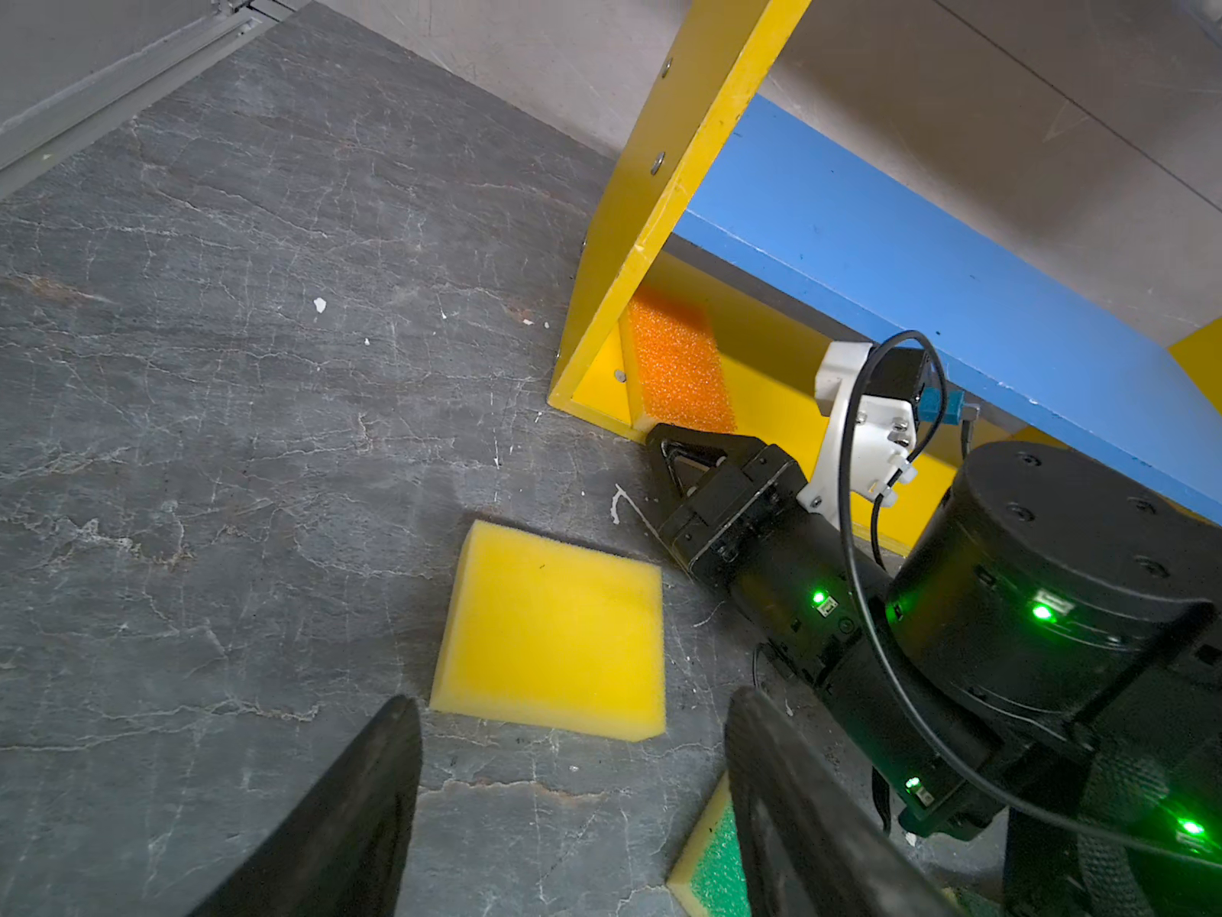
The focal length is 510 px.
Would the orange sponge located at (671,354) need a longer hook than the yellow foam sponge located at (554,625) to pull it in to the camera?
yes
Trimming the image from the top edge downward, which of the orange sponge located at (671,354) or the yellow foam sponge located at (554,625) stays visible longer?
the yellow foam sponge
If a sensor reports each object's distance from the lens in meters, which reading would be higher, the yellow foam sponge located at (554,625) or the orange sponge located at (671,354)?
the orange sponge
